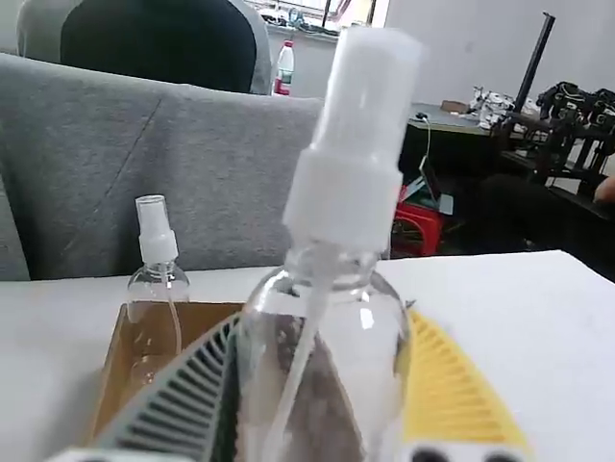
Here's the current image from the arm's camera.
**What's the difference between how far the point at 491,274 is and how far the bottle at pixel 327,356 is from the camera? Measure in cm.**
50.6 cm

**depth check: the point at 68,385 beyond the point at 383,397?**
yep

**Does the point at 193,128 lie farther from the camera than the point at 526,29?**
nope

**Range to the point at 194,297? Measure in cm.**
46.8 cm

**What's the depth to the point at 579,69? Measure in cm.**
268.5 cm

